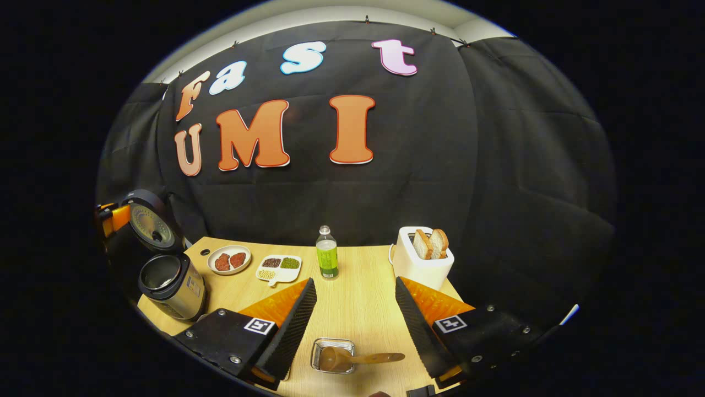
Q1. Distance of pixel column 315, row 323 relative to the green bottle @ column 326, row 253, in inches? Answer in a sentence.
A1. The segment joining the green bottle @ column 326, row 253 and pixel column 315, row 323 has a length of 8.9 inches.

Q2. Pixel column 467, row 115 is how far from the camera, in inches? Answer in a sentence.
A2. Pixel column 467, row 115 appears at a camera distance of 21.9 inches.

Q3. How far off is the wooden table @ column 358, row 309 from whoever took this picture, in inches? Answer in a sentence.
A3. In camera coordinates, the wooden table @ column 358, row 309 has a depth of 15.4 inches.

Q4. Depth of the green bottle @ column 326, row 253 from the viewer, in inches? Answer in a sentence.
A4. Seen from the camera, the green bottle @ column 326, row 253 lies at a depth of 18.7 inches.

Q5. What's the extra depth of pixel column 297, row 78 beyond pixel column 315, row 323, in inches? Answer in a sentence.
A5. Seen from the camera, pixel column 297, row 78 lies further off than pixel column 315, row 323 by about 6.5 inches.

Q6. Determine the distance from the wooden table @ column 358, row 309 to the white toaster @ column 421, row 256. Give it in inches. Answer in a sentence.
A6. The wooden table @ column 358, row 309 and the white toaster @ column 421, row 256 are 9.1 inches apart.

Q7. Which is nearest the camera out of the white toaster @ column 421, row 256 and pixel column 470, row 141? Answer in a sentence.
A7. Of the two, the white toaster @ column 421, row 256 and pixel column 470, row 141, the one nearest the camera is the white toaster @ column 421, row 256.

